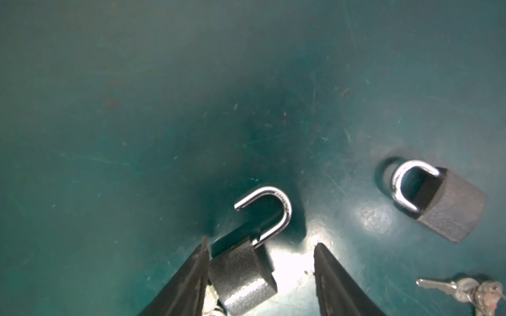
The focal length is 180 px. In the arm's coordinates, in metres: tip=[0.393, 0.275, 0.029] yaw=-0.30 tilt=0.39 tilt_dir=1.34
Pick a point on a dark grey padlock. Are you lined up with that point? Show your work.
Dark grey padlock: pixel (240, 279)
Spot straight below the gripper: (261, 241)
Gap right in the picture ~ -0.012 m
Gap up in the picture ~ -0.016 m
Picture right, in the arm's axes = (cos(yaw), sin(yaw)) = (cos(-0.30), sin(-0.30)) = (0.955, -0.296)
Picture up, in the arm's axes = (-sin(yaw), cos(yaw)) = (0.296, 0.955)
Move = gap right * picture right + gap up * picture up = -0.012 * (0.955, -0.296) + (-0.016) * (0.296, 0.955) = (-0.016, -0.012) m
New position = tip + move = (0.393, 0.275) + (-0.016, -0.012) = (0.377, 0.263) m
Length of the move = sqrt((-0.016)**2 + (-0.012)**2) = 0.02000 m
Lined up (within 0.02 m)? 0.02000 >= 0.02, so no
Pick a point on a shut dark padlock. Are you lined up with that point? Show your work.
Shut dark padlock: pixel (451, 211)
Spot straight below the gripper: (261, 241)
Gap right in the picture ~ 0.105 m
Gap up in the picture ~ 0.019 m
Picture right, in the arm's axes = (cos(yaw), sin(yaw)) = (cos(-0.30), sin(-0.30)) = (0.955, -0.296)
Picture up, in the arm's axes = (-sin(yaw), cos(yaw)) = (0.296, 0.955)
Move = gap right * picture right + gap up * picture up = 0.105 * (0.955, -0.296) + 0.019 * (0.296, 0.955) = (0.106, -0.013) m
New position = tip + move = (0.393, 0.275) + (0.106, -0.013) = (0.499, 0.262) m
Length of the move = sqrt(0.106**2 + (-0.013)**2) = 0.107 m
Lined up (within 0.02 m)? 0.107 >= 0.02, so no
